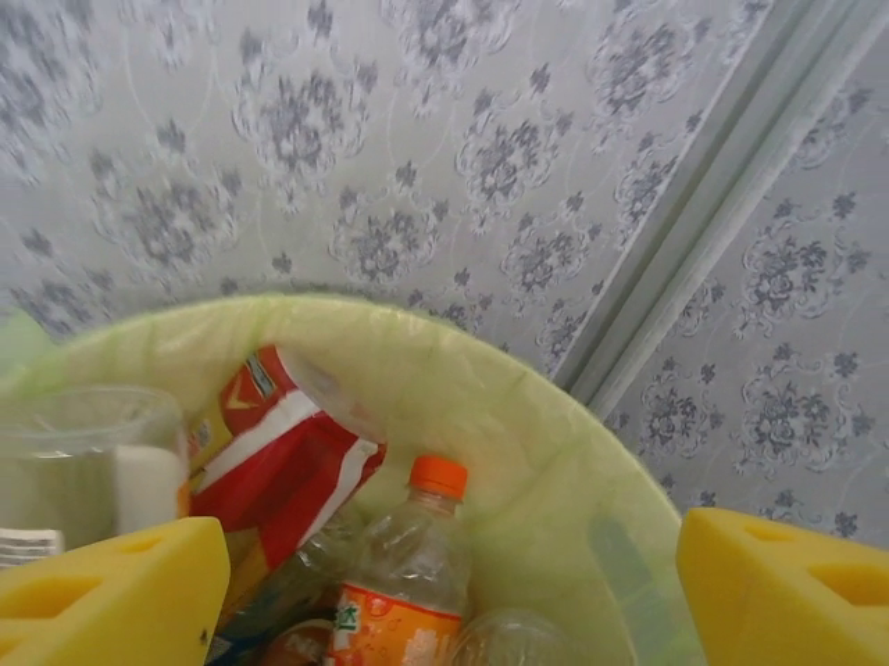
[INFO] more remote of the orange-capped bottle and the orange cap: the orange cap
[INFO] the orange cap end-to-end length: 2.9 centimetres
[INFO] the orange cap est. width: 1.8 centimetres
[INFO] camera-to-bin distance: 25.5 centimetres
